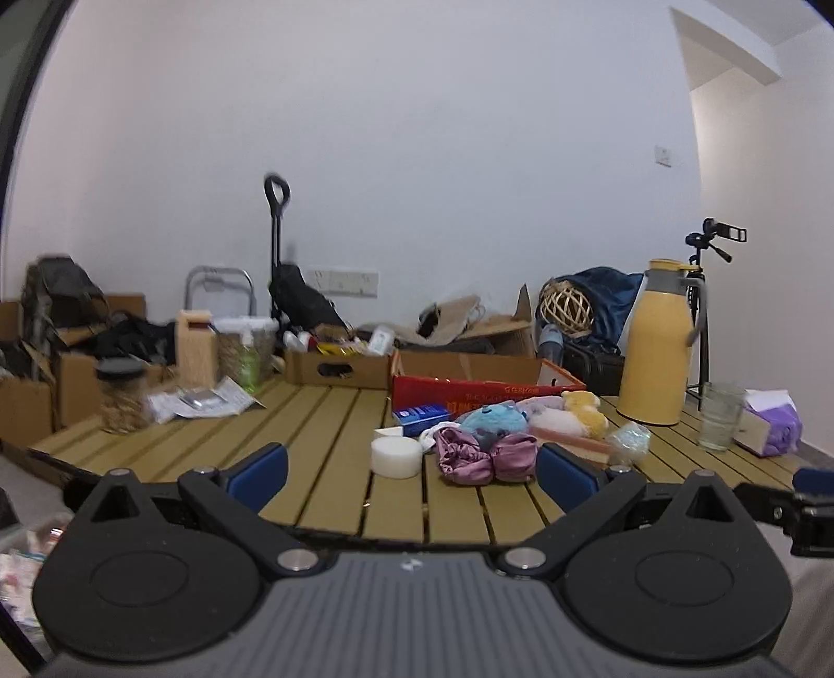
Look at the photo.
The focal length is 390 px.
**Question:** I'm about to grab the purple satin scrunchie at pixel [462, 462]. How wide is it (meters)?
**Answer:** 0.058 m wide.

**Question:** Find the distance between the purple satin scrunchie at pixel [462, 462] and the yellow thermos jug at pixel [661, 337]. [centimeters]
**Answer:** Roughly 45.9 cm in a straight line.

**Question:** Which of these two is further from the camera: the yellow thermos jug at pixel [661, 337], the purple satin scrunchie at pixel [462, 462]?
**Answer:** The farther one is the yellow thermos jug.

